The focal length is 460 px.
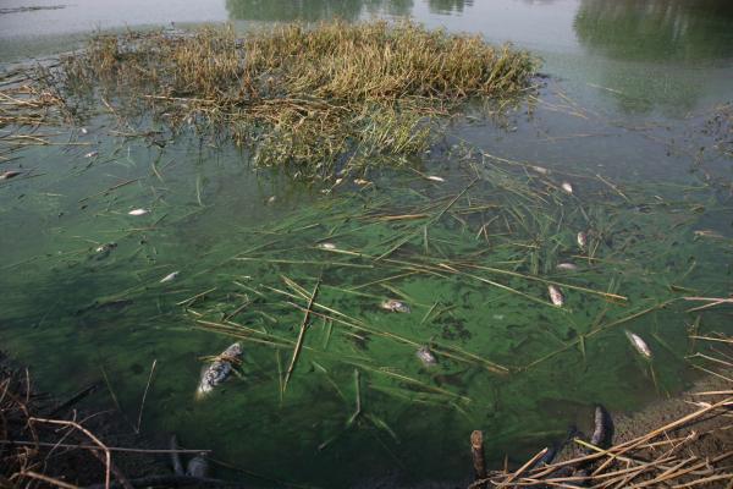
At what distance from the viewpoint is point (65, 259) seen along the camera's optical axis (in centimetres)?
308

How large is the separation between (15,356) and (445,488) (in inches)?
88.8

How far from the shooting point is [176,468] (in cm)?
185

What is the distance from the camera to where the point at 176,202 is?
12.4 feet

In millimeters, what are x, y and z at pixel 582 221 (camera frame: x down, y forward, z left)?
(-181, 3693, -1723)

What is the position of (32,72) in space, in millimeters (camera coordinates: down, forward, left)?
(-2377, 6402, 4628)

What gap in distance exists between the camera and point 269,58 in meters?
6.79

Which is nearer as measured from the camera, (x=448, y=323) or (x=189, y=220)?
(x=448, y=323)

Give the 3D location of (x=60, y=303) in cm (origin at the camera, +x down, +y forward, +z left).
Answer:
(35, 274, 181)

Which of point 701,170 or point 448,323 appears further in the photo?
point 701,170

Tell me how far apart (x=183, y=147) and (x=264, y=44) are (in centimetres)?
337

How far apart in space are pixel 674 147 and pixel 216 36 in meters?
7.09

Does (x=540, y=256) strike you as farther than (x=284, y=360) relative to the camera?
Yes

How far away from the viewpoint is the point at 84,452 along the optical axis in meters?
1.83

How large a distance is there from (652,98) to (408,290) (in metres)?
5.62

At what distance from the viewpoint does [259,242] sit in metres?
3.33

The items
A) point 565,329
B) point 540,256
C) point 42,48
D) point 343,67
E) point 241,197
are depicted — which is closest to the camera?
point 565,329

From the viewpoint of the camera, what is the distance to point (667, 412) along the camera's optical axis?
7.55ft

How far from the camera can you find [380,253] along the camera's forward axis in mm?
3238

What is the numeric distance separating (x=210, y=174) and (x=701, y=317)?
3913 mm

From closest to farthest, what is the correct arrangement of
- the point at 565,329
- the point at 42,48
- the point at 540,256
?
the point at 565,329, the point at 540,256, the point at 42,48

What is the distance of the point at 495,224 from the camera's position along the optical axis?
3.63 m

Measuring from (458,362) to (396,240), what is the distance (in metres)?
1.14
